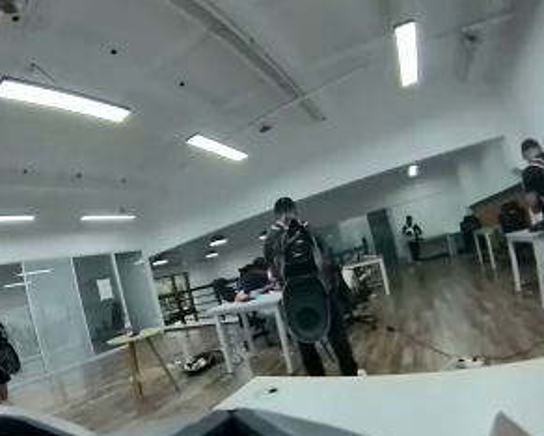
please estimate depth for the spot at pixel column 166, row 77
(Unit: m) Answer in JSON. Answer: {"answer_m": 2.82}
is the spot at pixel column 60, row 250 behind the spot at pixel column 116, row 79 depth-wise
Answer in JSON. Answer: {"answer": true}
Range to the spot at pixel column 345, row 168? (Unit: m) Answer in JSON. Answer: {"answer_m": 4.64}
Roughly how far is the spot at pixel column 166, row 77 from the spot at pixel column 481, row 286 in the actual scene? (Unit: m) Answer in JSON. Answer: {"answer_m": 4.55}
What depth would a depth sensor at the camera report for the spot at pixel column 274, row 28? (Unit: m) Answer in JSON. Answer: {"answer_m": 2.69}
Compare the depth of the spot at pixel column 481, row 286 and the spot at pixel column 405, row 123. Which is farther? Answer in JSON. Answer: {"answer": "spot at pixel column 405, row 123"}
